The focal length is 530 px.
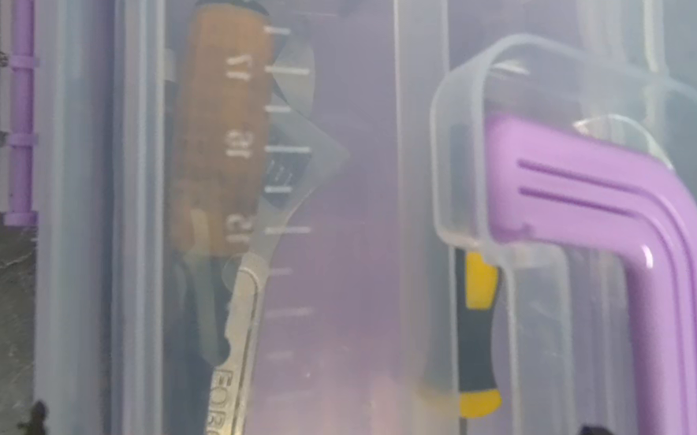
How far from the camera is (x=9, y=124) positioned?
0.093 m

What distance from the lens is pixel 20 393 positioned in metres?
0.167

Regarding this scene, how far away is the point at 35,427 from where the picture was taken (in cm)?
9.1

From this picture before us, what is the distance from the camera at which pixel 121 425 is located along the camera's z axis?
0.091 meters
